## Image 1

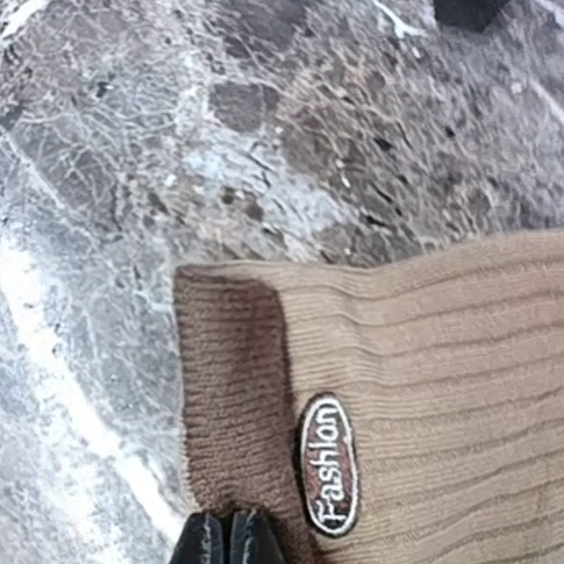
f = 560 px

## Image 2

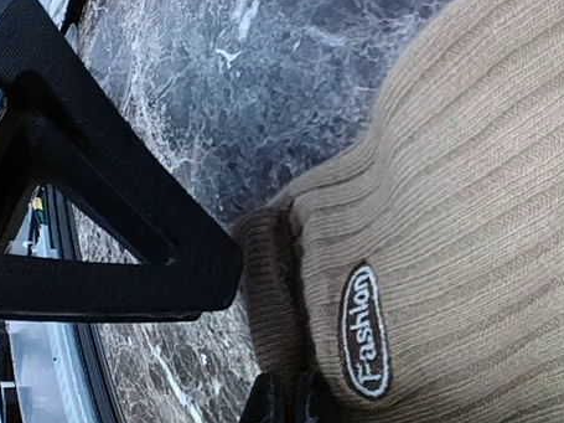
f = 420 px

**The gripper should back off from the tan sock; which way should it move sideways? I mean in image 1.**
left

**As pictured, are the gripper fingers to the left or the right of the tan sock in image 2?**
left

